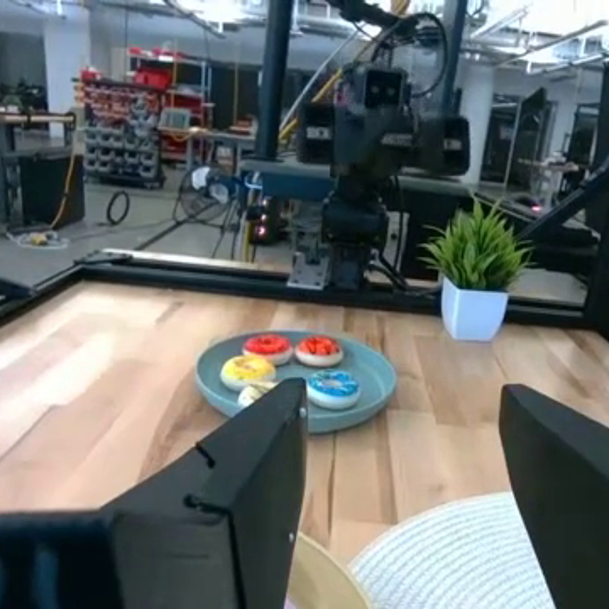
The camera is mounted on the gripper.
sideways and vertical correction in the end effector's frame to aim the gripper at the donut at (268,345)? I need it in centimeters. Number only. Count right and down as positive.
[-10, 15]
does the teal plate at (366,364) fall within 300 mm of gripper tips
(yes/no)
No.
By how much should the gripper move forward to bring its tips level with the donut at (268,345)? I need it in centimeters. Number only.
38
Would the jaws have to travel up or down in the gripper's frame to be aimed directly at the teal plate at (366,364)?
down
